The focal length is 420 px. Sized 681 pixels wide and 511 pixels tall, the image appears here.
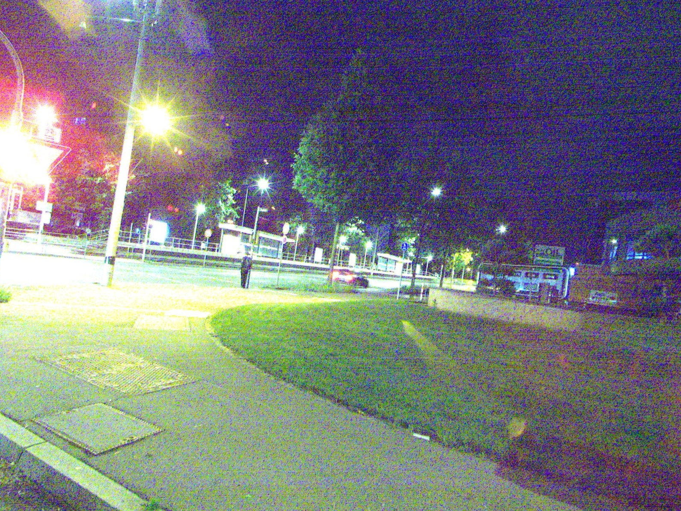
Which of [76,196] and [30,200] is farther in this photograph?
[76,196]

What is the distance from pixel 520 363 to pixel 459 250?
42147 millimetres

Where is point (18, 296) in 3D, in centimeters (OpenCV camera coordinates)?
(-719, 87, 907)

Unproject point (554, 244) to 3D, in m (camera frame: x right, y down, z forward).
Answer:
(29.83, -1.52, 60.19)

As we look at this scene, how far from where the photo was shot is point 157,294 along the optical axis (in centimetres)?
1257

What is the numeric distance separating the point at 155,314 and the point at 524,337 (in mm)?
6964

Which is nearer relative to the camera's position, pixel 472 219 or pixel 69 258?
pixel 69 258

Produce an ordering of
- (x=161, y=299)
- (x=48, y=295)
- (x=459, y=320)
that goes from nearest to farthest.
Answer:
(x=459, y=320)
(x=48, y=295)
(x=161, y=299)

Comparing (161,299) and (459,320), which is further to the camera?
(161,299)

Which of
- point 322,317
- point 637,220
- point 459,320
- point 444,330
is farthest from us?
point 637,220

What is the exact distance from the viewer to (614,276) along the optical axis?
56623mm

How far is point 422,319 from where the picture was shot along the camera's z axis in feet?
23.9

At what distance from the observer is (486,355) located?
5.84 m

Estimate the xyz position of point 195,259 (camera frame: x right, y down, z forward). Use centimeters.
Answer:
(-1450, 36, 4139)

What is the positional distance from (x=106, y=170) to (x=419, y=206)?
34484mm

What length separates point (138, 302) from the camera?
999cm

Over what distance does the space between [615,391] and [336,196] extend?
19965 millimetres

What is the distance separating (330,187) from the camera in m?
23.6

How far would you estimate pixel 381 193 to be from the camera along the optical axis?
2387cm

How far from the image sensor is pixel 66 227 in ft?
193

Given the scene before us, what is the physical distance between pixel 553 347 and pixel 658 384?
1.23 m

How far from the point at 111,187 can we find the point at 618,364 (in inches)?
2007

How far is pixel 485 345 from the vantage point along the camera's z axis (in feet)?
20.0
